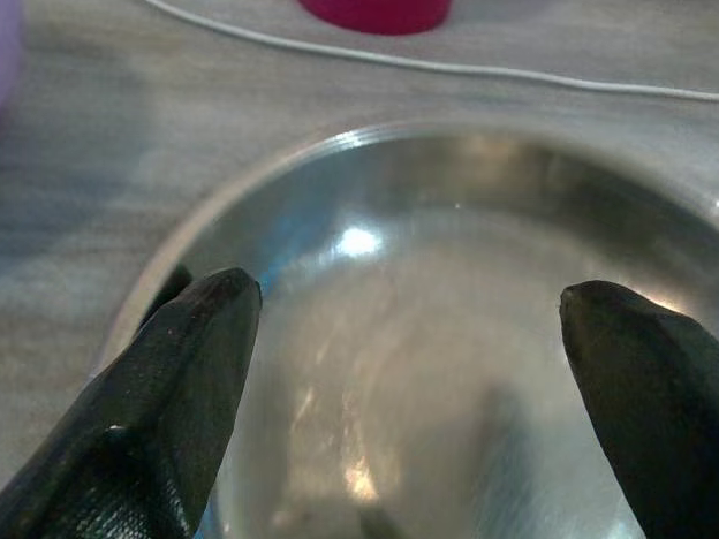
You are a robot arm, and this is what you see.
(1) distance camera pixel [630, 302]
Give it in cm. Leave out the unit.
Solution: 8
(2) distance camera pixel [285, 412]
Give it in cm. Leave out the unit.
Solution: 11
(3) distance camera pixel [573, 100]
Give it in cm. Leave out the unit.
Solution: 21
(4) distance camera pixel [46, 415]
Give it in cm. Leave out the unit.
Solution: 10
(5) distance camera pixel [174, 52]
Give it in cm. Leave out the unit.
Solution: 19
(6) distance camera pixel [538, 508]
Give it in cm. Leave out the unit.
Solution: 11
